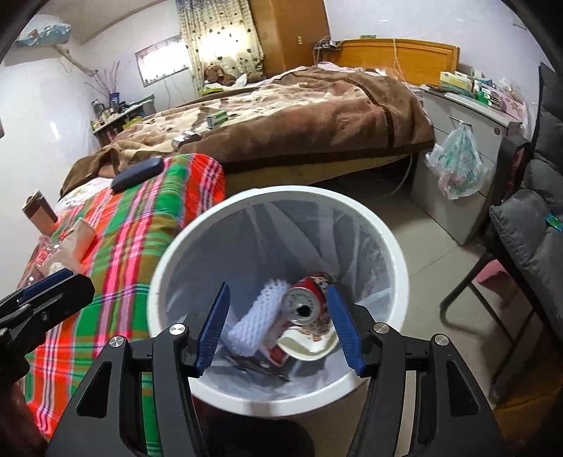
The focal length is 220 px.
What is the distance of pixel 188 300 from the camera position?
8.70 inches

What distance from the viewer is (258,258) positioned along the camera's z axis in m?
0.296

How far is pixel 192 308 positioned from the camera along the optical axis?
0.223m

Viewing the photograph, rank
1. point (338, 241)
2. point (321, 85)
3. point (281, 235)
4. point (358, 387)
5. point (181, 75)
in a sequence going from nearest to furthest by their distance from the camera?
point (358, 387) < point (338, 241) < point (281, 235) < point (321, 85) < point (181, 75)

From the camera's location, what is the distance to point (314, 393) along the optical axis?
105 mm

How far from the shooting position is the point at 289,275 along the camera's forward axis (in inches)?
12.47

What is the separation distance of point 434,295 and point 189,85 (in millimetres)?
2952

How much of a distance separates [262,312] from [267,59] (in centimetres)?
258.1

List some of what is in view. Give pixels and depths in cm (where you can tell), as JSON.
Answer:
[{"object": "grey padded chair", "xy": [528, 239]}, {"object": "white foam net sleeve", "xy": [260, 316]}, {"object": "red drink can", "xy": [310, 292], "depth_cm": 23.7}, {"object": "white bin", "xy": [282, 192], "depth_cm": 25.8}, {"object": "hanging plastic bag", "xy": [457, 165]}]

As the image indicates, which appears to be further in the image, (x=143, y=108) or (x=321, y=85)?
(x=143, y=108)

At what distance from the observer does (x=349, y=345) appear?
7.7 cm

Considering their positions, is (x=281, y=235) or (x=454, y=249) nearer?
(x=281, y=235)

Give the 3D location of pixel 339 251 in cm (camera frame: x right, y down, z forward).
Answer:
(8.0, 2.2, 26.3)

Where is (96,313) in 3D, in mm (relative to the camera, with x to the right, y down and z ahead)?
(-207, 92, 175)

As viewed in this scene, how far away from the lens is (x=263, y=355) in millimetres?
234

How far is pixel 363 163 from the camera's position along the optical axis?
0.725 metres

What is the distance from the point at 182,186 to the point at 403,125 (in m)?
0.771

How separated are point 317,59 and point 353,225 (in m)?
2.032
